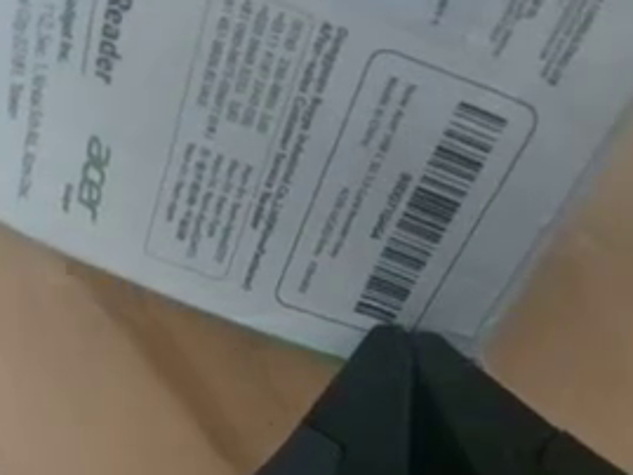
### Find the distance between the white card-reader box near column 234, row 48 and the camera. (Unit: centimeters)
8.3 centimeters

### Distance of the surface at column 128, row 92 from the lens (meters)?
0.087 meters

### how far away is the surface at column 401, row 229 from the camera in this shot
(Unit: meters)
0.090 meters

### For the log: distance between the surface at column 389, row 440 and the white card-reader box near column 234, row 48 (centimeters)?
4.4 centimeters

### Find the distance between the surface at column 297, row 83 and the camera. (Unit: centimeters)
8.4 centimeters

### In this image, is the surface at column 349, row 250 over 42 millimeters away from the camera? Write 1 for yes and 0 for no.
1

